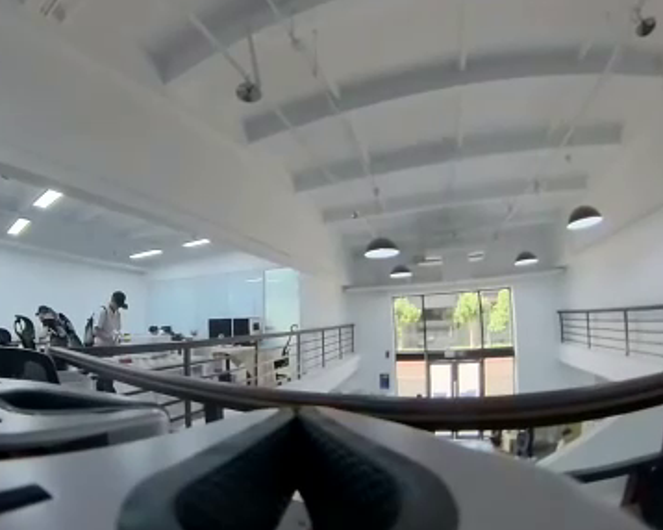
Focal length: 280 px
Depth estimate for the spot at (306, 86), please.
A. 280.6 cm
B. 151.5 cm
A
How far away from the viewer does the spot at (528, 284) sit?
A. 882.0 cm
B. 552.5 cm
B
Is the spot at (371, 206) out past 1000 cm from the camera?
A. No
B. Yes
A
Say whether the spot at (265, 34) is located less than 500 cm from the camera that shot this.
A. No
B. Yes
B
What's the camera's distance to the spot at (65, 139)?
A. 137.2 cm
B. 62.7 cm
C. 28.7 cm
A
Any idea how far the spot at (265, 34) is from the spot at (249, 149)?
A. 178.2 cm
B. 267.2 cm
A
